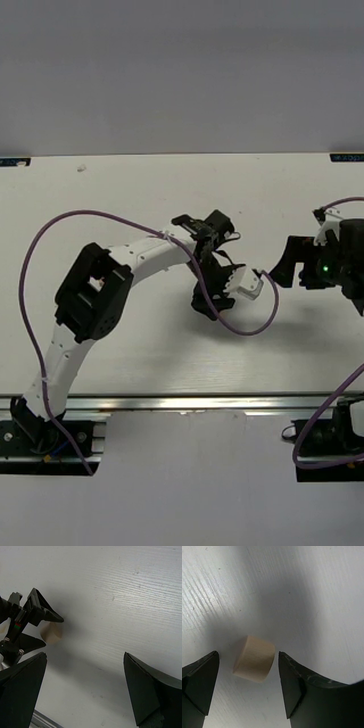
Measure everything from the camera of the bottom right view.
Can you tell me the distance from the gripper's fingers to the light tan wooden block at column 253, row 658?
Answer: 1.6 centimetres
